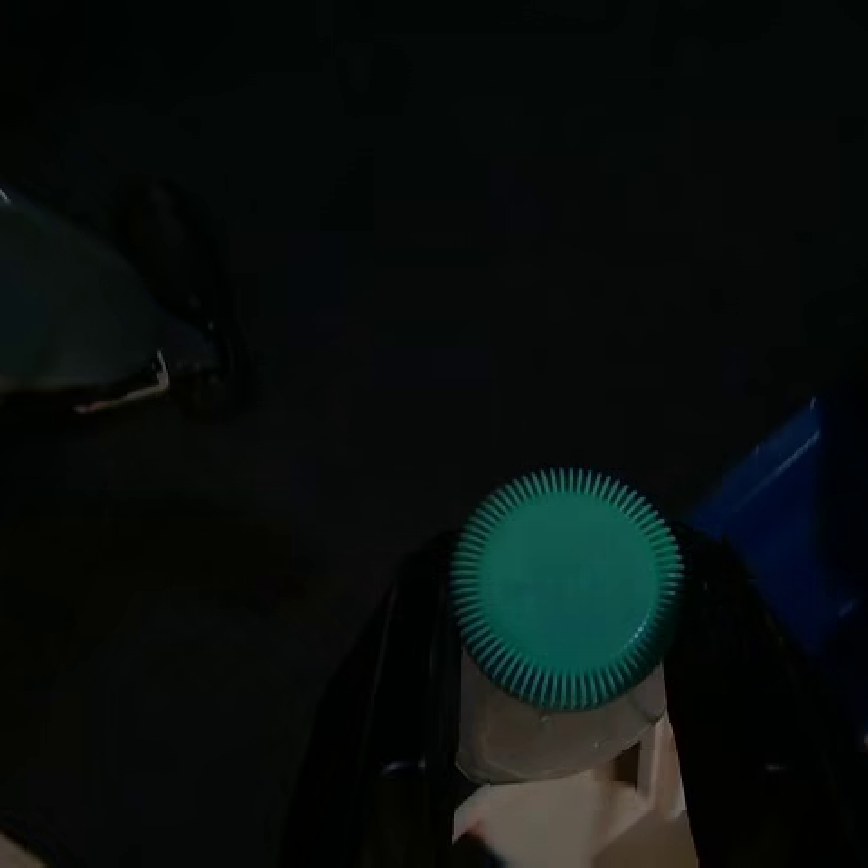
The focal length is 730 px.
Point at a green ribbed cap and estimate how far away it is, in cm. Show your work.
Location: (568, 565)
Edge pixels: (538, 704), (589, 471)
Size in pixels = √((589 - 538)² + (704 - 471)²) = 239 px
True size ≈ 2.9 cm
Depth = focal length · true size / size in pixels = 730 · 2.9 / 239 = 8.9 cm
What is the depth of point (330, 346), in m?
0.583
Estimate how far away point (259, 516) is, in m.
0.594
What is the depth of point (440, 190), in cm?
57.2
